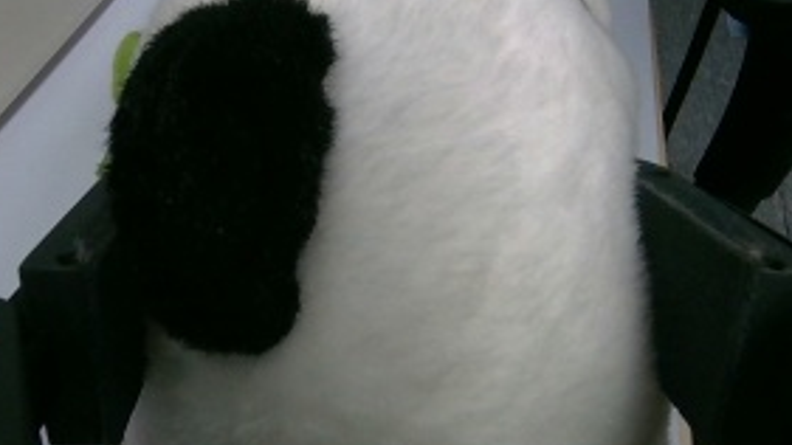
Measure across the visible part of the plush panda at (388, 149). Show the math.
True size ≈ 6.9 cm
Edge pixels: (108, 149), (632, 149)
Size in pixels = 632 − 108 = 524 px
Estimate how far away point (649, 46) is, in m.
0.324
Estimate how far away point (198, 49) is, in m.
0.072
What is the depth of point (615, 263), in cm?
7.7
